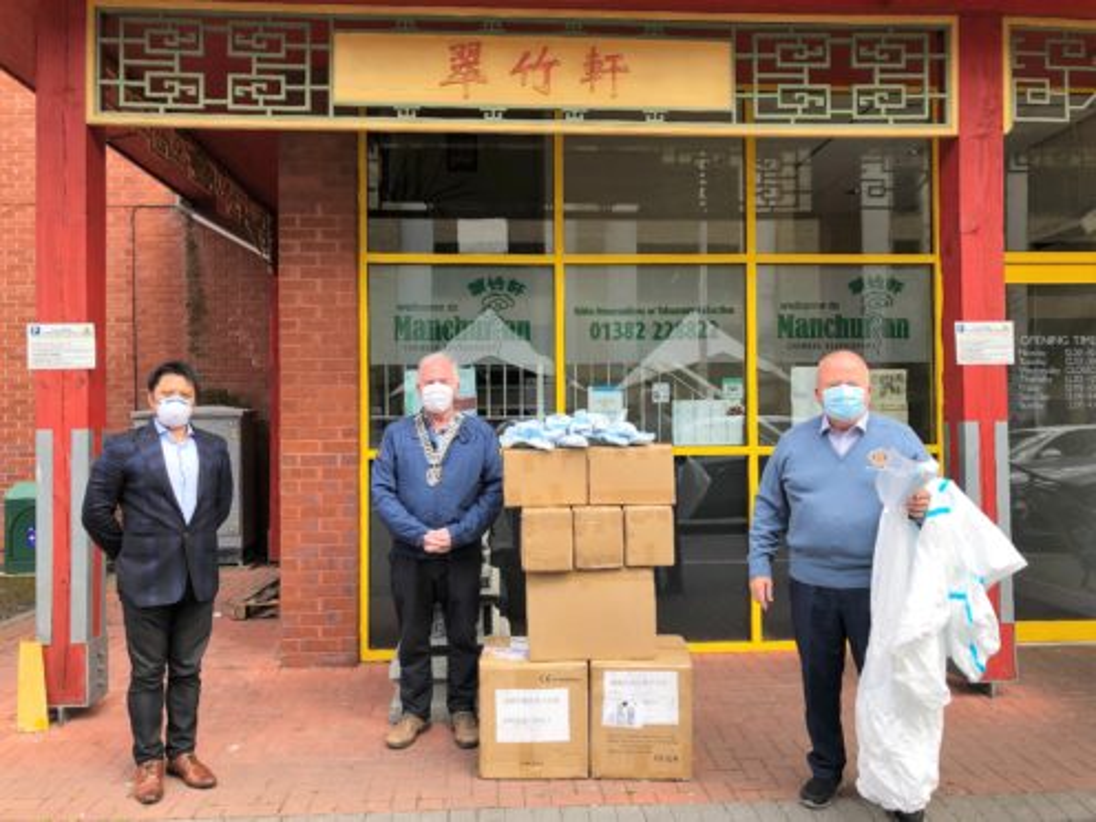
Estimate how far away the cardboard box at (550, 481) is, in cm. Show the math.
Edges: (503, 477), (587, 477)
Physical size ≈ 35.3 cm
Size in pixels = 587 - 503 = 84 px
Focal length ≈ 1050 px
Depth = focal length × physical size / size in pixels = 1050 × 35.3 / 84 = 441.2 cm
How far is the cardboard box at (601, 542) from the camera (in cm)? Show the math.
Edges: (598, 506), (598, 570)
Physical size ≈ 26.6 cm
Size in pixels = 570 - 506 = 64 px
Depth = focal length × physical size / size in pixels = 1050 × 26.6 / 64 = 436.4 cm
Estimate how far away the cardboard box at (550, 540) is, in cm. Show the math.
Edges: (547, 507), (547, 573)
Physical size ≈ 27.2 cm
Size in pixels = 573 - 507 = 66 px
Depth = focal length × physical size / size in pixels = 1050 × 27.2 / 66 = 432.7 cm
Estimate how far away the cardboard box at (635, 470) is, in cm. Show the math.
Edges: (587, 474), (674, 474)
Physical size ≈ 36.7 cm
Size in pixels = 674 - 587 = 87 px
Depth = focal length × physical size / size in pixels = 1050 × 36.7 / 87 = 442.9 cm
